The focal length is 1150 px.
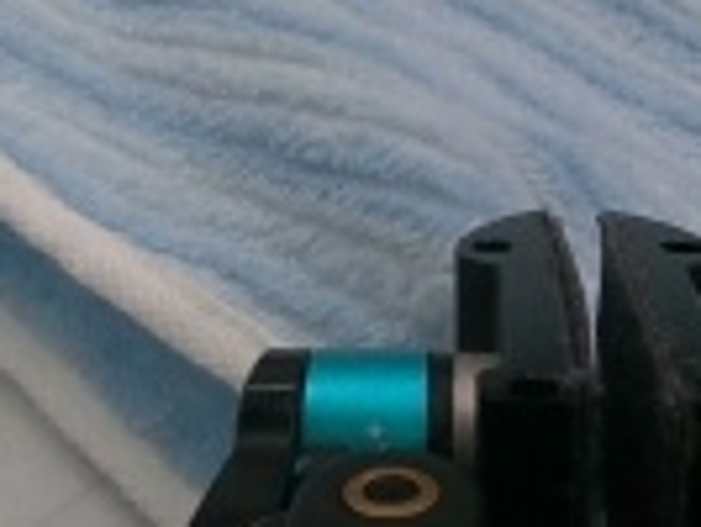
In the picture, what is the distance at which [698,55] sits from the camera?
0.616 ft

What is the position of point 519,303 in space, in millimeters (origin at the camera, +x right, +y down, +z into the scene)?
(14, 3, 90)

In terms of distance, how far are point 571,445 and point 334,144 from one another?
9.2 cm

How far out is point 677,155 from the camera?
171mm

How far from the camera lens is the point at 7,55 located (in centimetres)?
18.1

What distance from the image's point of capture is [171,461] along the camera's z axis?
0.14 m

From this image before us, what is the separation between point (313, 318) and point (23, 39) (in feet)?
0.24

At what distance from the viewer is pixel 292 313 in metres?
0.14

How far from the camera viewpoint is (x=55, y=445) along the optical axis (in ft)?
0.47

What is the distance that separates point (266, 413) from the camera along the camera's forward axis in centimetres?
8.5

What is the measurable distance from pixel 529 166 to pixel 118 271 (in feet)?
0.21

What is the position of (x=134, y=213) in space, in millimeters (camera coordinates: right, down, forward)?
(-28, -7, 157)

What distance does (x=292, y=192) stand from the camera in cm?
16.3

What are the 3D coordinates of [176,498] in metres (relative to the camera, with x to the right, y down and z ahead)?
(-0.020, 0.027, 0.135)

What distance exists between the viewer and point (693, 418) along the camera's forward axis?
0.07 meters

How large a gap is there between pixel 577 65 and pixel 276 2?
5.0 cm
